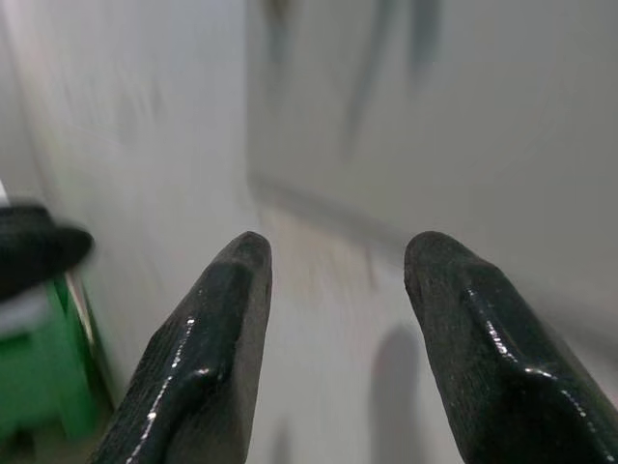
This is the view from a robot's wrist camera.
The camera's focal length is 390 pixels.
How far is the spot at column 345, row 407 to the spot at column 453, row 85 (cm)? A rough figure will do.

13 centimeters

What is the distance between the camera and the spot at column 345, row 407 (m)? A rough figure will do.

0.16 meters

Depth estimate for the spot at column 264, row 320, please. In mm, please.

84 millimeters

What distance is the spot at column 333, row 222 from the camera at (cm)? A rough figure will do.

15 centimeters

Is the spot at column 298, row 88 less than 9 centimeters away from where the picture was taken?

no

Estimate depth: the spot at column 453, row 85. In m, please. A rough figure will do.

0.09 meters

